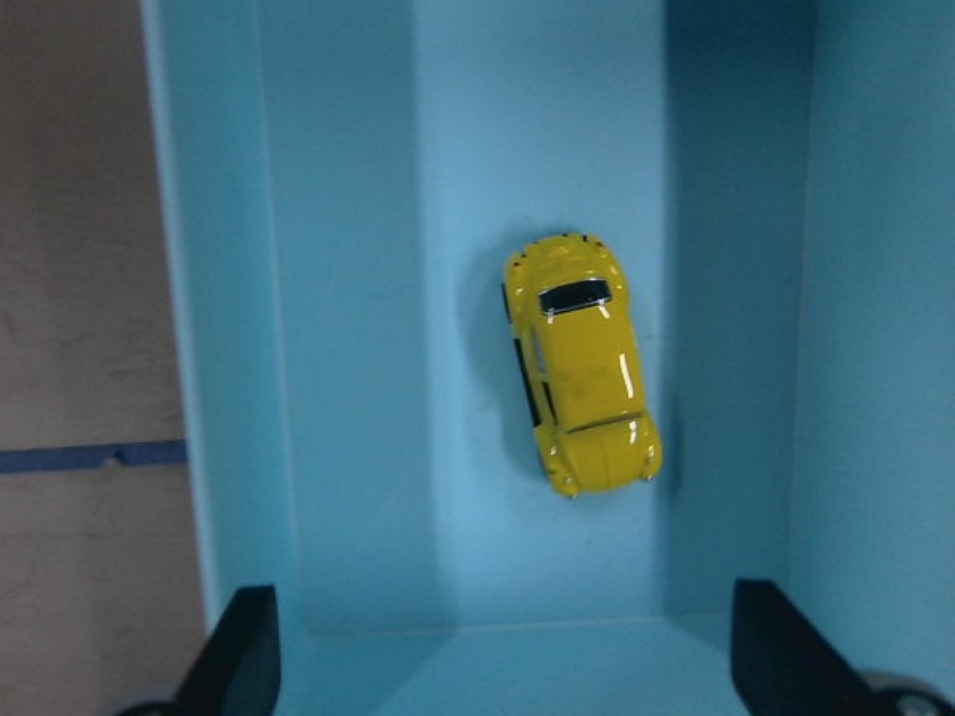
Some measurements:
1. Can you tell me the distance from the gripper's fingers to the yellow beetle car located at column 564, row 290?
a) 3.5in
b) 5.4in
b)
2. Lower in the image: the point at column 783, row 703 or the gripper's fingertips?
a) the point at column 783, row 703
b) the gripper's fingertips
a)
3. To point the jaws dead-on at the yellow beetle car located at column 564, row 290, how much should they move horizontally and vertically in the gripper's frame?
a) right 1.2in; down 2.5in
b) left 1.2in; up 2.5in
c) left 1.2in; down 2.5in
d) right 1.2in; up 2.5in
d)
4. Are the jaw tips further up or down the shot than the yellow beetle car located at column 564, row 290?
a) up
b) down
b)
